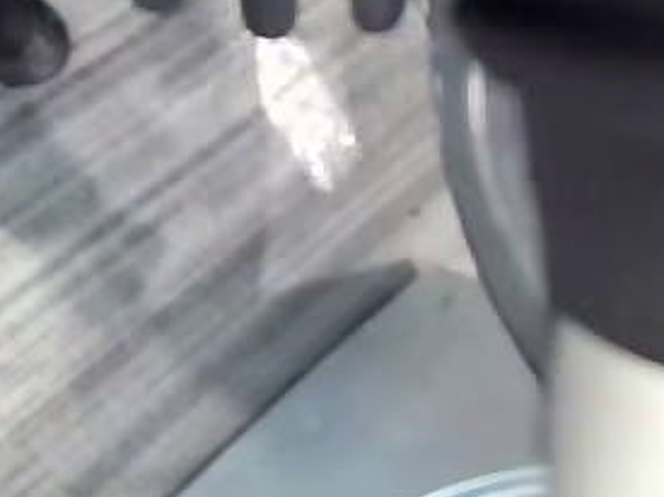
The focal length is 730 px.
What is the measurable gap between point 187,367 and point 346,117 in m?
0.252

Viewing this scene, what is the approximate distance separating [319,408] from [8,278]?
259 millimetres

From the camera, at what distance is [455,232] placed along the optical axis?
71.6cm

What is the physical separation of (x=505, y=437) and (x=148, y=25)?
386 mm

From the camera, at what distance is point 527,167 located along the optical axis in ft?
0.214

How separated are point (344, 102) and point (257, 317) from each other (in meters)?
0.201

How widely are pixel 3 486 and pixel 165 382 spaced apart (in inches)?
5.43

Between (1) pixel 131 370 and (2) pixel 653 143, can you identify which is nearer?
(2) pixel 653 143

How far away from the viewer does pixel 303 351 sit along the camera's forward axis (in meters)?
0.664

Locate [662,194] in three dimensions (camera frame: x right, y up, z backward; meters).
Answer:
(0.024, 0.004, -0.054)

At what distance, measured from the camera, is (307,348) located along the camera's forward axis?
666 millimetres

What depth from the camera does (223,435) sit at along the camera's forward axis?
646mm

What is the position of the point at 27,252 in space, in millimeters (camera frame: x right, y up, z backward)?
(-224, -1, -531)

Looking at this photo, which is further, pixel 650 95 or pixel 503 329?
pixel 503 329

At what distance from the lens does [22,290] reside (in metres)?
0.537

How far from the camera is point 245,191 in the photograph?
60.2cm

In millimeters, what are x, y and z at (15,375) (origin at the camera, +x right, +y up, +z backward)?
(-236, -92, -550)

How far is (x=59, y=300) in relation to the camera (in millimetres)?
551

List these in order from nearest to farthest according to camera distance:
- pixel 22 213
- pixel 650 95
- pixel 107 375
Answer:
pixel 650 95 < pixel 22 213 < pixel 107 375

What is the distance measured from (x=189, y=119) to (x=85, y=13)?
0.111 metres

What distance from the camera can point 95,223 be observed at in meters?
0.550

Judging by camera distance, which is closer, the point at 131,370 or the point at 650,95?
the point at 650,95

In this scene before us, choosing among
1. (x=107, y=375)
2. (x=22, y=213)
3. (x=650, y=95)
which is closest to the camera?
(x=650, y=95)
